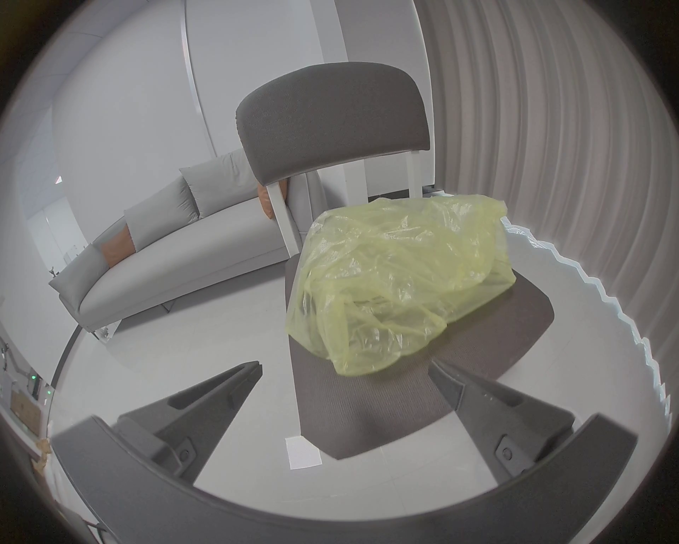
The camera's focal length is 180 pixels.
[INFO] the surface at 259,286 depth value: 41in
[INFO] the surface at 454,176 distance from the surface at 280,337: 77in
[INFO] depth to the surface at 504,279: 7in
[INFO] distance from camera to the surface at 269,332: 31in
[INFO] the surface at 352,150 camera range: 12in
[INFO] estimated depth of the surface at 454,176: 58in
